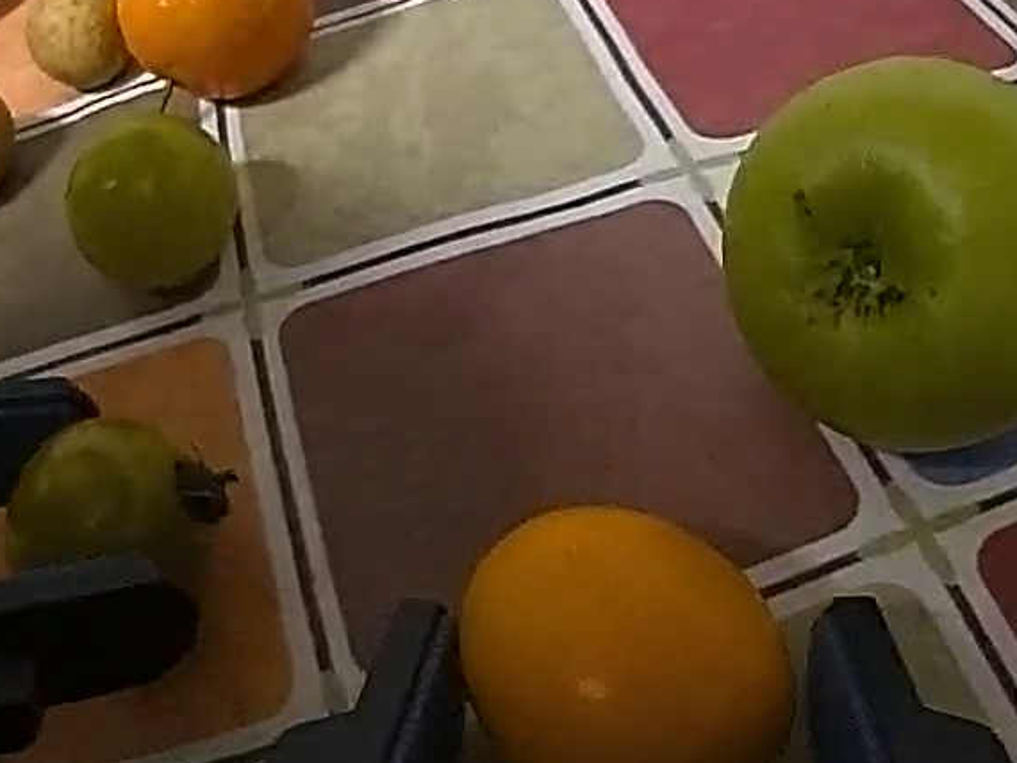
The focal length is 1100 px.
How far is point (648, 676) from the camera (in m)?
0.10
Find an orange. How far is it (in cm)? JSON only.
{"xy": [623, 662], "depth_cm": 10.0}
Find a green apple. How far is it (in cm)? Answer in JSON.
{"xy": [921, 236], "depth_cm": 11.9}
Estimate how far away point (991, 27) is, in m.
0.21
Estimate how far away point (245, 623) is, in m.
0.14
